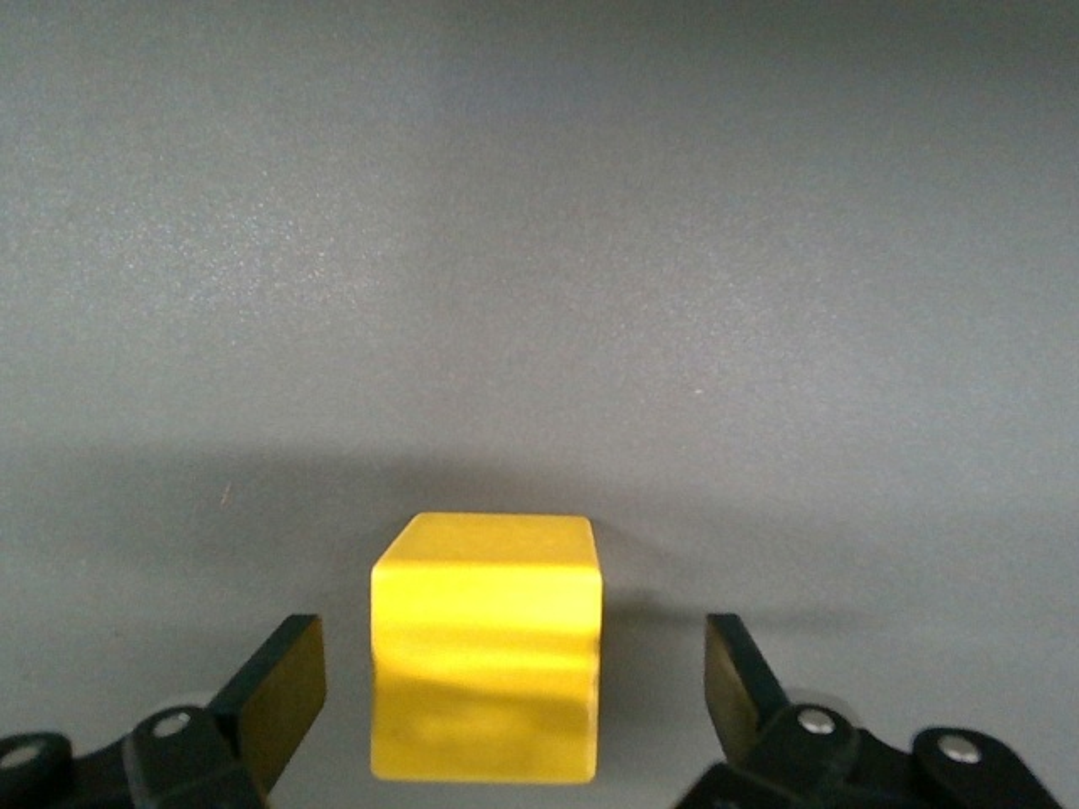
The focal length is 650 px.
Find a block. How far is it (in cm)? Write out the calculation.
Location: (484, 599)
Endpoints: (373, 645), (597, 650)
Apparent span = sqrt((597 - 373)^2 + (650 - 645)^2) = 224 px
Actual span ≈ 4.7 cm
Depth = focal length * actual span / apparent span = 650 * 4.7 / 224 = 13.6 cm
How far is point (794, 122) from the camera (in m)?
0.184
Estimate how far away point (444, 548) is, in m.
0.150
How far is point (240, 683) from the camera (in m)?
0.120
